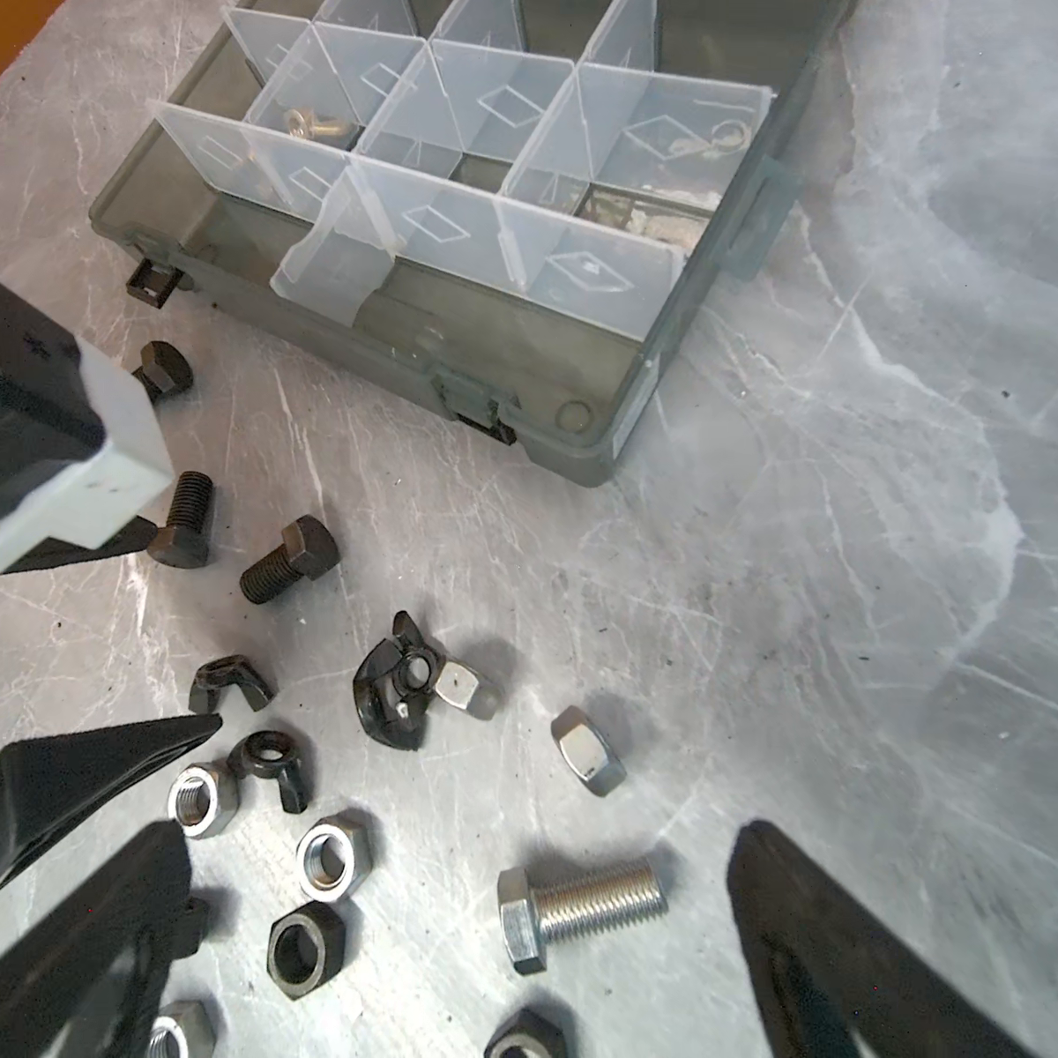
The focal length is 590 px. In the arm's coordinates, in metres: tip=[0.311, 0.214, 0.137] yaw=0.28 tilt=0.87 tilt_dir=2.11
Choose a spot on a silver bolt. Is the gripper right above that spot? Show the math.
Silver bolt: pixel (580, 902)
Where the gripper would land: (556, 799)
Error right in the picture ≈ 0.008 m
Error up in the picture ≈ -0.026 m
Picture right, in the arm's axes = (cos(yaw), sin(yaw)) = (cos(0.28), sin(0.28)) = (0.961, 0.276)
Picture up, in the arm's axes = (-sin(yaw), cos(yaw)) = (-0.276, 0.961)
Move = error right × picture right + error up × picture up = 0.008 × (0.961, 0.276) + (-0.026) × (-0.276, 0.961) = (0.015, -0.023) m
Target = tip + move = (0.311, 0.214) + (0.015, -0.023) = (0.326, 0.191) m
Distance to move = √(0.015² + (-0.023)²) = 0.027 m
Lined up (within 0.02 m)? 0.027 ≥ 0.02, so no
